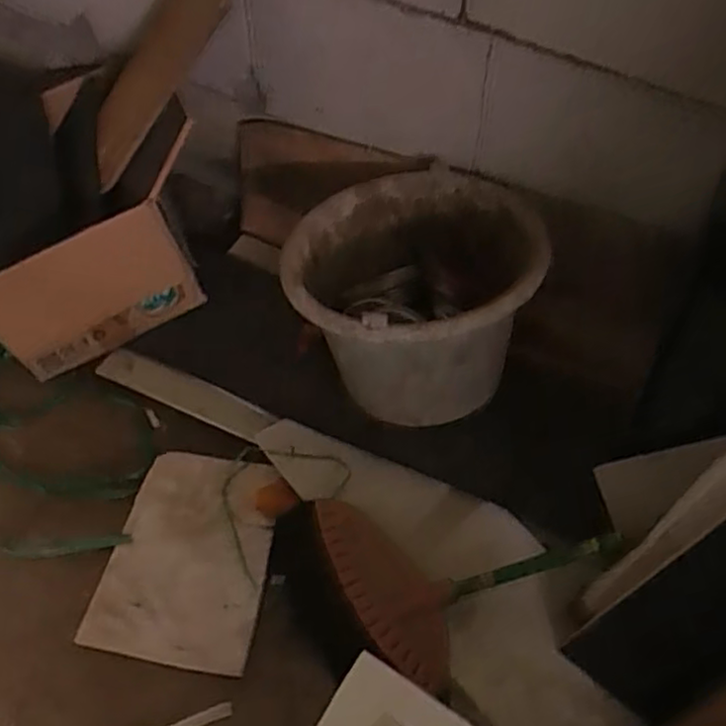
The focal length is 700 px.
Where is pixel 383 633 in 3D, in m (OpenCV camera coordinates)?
(0.021, 0.280, 0.723)

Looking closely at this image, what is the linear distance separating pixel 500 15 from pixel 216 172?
51.7cm

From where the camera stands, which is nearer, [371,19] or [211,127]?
[371,19]

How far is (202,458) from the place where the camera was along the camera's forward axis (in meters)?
0.844

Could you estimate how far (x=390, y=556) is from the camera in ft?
2.472

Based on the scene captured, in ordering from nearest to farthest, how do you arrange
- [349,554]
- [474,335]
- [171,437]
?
[474,335]
[349,554]
[171,437]

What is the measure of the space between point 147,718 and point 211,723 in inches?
2.52

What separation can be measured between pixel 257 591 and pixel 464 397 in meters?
0.314

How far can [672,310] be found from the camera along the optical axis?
0.835 meters

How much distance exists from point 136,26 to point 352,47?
0.359 meters

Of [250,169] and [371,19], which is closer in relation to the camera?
[371,19]

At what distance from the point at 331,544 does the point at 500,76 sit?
534 millimetres

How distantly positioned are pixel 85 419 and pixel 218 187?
1.396 ft

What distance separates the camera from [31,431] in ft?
2.848

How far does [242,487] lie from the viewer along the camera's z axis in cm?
82.9

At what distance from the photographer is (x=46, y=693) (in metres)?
0.711

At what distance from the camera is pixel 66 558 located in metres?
0.771

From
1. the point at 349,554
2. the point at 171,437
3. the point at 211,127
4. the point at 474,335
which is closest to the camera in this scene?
the point at 474,335

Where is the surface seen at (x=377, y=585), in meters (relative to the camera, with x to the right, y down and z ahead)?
(0.015, 0.236, 0.743)

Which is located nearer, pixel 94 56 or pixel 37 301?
pixel 37 301

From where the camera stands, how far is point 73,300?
2.754 feet

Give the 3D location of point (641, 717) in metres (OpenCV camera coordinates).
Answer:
(0.275, 0.350, 0.690)

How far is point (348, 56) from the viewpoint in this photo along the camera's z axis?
79.6 cm
